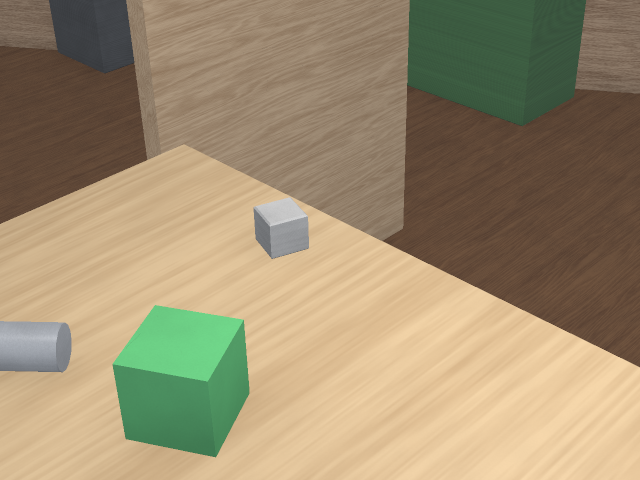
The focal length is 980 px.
Distance, the spot at pixel column 155, row 54 to the block near column 183, row 380?
Approximately 106.3 centimetres
How far from the camera would you say the block near column 183, row 380 is?
Approximately 45.9 centimetres
Given the spot at pixel column 155, row 54 and the spot at pixel column 208, row 415, return the one farther from the camera.
The spot at pixel column 155, row 54
Range to the spot at pixel column 526, row 85?
Approximately 244.1 centimetres
Is it the case that the spot at pixel column 43, row 259 lies farther from the camera than the spot at pixel column 456, row 165? Write 1 for yes and 0 for no.
0
